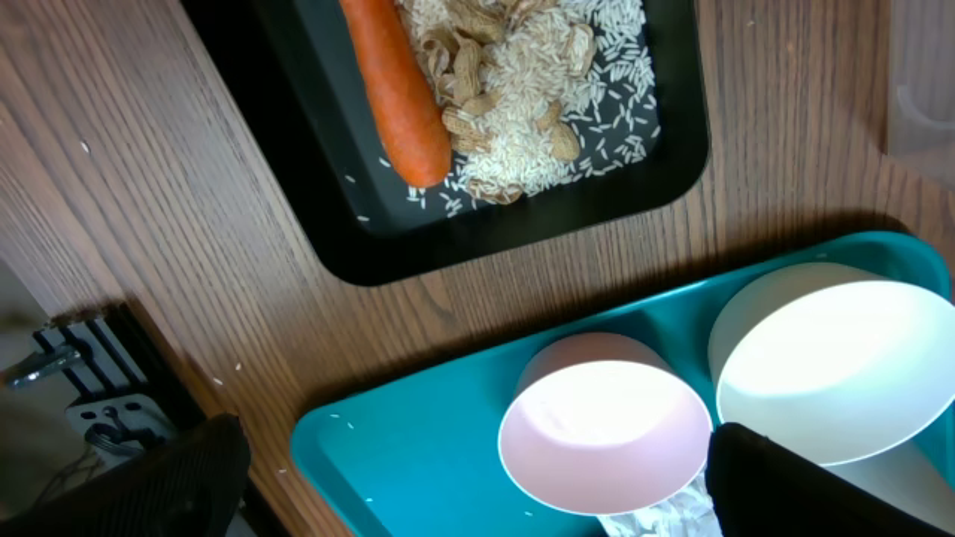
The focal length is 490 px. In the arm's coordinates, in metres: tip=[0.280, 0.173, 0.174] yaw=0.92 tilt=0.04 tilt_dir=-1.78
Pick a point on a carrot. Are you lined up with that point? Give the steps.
Carrot: at (406, 111)
Spot straight below the gripper: (489, 181)
Error right in the picture ≈ -0.038 m
Error up in the picture ≈ 0.038 m
Picture right, in the arm's axes = (cos(yaw), sin(yaw)) = (cos(0.92), sin(0.92)) = (0.606, 0.796)
Picture up, in the arm's axes = (-sin(yaw), cos(yaw)) = (-0.796, 0.606)
Move = error right * picture right + error up * picture up = -0.038 * (0.606, 0.796) + 0.038 * (-0.796, 0.606) = (-0.053, -0.007) m
Goal = tip + move = (0.280, 0.173) + (-0.053, -0.007) = (0.227, 0.166) m
Length of the move = sqrt((-0.053)^2 + (-0.007)^2) = 0.053 m
Lined up (within 0.02 m)? 0.053 >= 0.02, so no
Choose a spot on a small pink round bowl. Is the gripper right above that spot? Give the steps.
Small pink round bowl: at (605, 425)
Spot straight below the gripper: (489, 181)
Error right in the picture ≈ 0.080 m
Error up in the picture ≈ -0.165 m
Picture right, in the arm's axes = (cos(yaw), sin(yaw)) = (cos(0.92), sin(0.92)) = (0.606, 0.796)
Picture up, in the arm's axes = (-sin(yaw), cos(yaw)) = (-0.796, 0.606)
Move = error right * picture right + error up * picture up = 0.080 * (0.606, 0.796) + (-0.165) * (-0.796, 0.606) = (0.180, -0.036) m
Goal = tip + move = (0.280, 0.173) + (0.180, -0.036) = (0.460, 0.137) m
Length of the move = sqrt(0.180^2 + (-0.036)^2) = 0.184 m
Lined up (within 0.02 m)? 0.184 >= 0.02, so no
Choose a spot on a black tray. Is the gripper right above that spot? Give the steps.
Black tray: at (276, 39)
Spot straight below the gripper: (489, 181)
Error right in the picture ≈ -0.102 m
Error up in the picture ≈ 0.065 m
Picture right, in the arm's axes = (cos(yaw), sin(yaw)) = (cos(0.92), sin(0.92)) = (0.606, 0.796)
Picture up, in the arm's axes = (-sin(yaw), cos(yaw)) = (-0.796, 0.606)
Move = error right * picture right + error up * picture up = -0.102 * (0.606, 0.796) + 0.065 * (-0.796, 0.606) = (-0.114, -0.042) m
Goal = tip + move = (0.280, 0.173) + (-0.114, -0.042) = (0.166, 0.131) m
Length of the move = sqrt((-0.114)^2 + (-0.042)^2) = 0.121 m
Lined up (within 0.02 m)? 0.121 >= 0.02, so no
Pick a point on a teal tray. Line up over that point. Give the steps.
Teal tray: at (396, 446)
Spot straight below the gripper: (489, 181)
Error right in the picture ≈ -0.064 m
Error up in the picture ≈ -0.200 m
Picture right, in the arm's axes = (cos(yaw), sin(yaw)) = (cos(0.92), sin(0.92)) = (0.606, 0.796)
Picture up, in the arm's axes = (-sin(yaw), cos(yaw)) = (-0.796, 0.606)
Move = error right * picture right + error up * picture up = -0.064 * (0.606, 0.796) + (-0.200) * (-0.796, 0.606) = (0.120, -0.172) m
Goal = tip + move = (0.280, 0.173) + (0.120, -0.172) = (0.400, 0.001) m
Length of the move = sqrt(0.120^2 + (-0.172)^2) = 0.210 m
Lined up before the move (within 0.02 m)? 0.210 >= 0.02, so no
